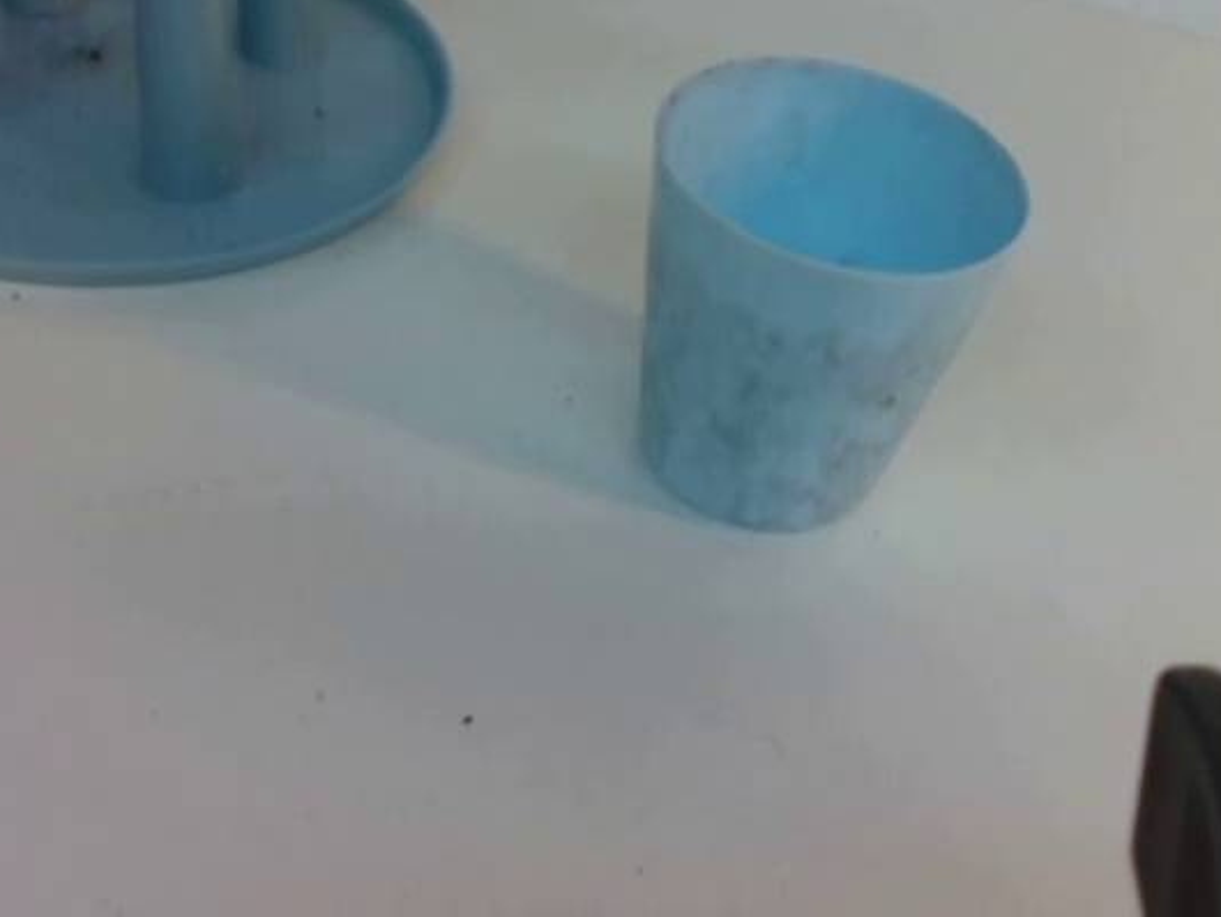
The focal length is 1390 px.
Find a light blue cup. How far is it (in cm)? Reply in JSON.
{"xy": [818, 305], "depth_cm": 26.6}
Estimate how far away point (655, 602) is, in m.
0.309
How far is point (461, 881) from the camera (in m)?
0.254
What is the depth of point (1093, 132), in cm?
50.3
